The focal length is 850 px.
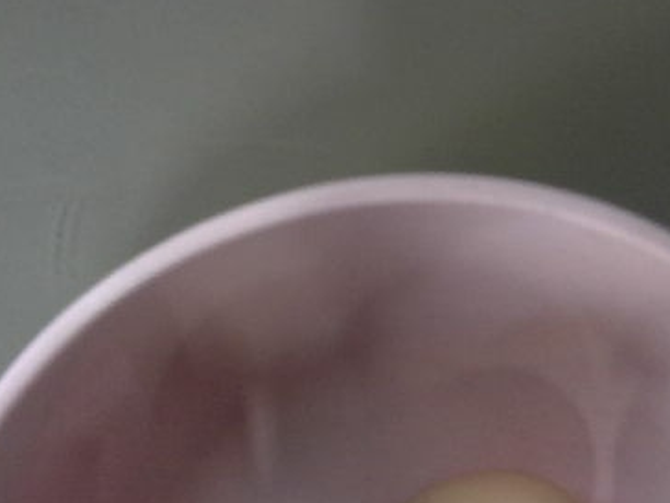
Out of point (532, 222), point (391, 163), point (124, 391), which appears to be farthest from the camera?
point (391, 163)

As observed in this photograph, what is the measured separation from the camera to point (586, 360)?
0.482ft

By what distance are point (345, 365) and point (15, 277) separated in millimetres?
62

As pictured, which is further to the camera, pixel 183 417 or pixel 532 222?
pixel 183 417

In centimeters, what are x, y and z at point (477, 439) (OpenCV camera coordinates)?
(2.7, 3.5, 15.8)

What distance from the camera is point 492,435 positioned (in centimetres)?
15.8

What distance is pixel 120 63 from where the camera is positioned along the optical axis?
15.0 centimetres

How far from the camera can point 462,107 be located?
0.509ft

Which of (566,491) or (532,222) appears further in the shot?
(566,491)

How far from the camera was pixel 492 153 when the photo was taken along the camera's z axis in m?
0.157

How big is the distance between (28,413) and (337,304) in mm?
54

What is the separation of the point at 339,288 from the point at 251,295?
15mm

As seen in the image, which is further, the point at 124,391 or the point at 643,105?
the point at 643,105

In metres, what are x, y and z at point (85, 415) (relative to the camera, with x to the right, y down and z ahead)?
(-0.038, 0.025, 0.130)

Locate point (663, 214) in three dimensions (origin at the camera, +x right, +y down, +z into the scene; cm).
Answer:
(6.2, -0.7, 16.1)

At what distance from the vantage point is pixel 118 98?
151mm

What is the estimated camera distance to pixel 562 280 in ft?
0.434

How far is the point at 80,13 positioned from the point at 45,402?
0.071 m

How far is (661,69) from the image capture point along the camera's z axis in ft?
0.513

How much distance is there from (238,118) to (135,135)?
0.061 ft

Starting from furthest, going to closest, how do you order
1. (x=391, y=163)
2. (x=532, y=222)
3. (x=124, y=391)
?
(x=391, y=163), (x=124, y=391), (x=532, y=222)

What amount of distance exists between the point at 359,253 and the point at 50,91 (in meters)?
0.063

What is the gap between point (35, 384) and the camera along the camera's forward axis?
10.7cm
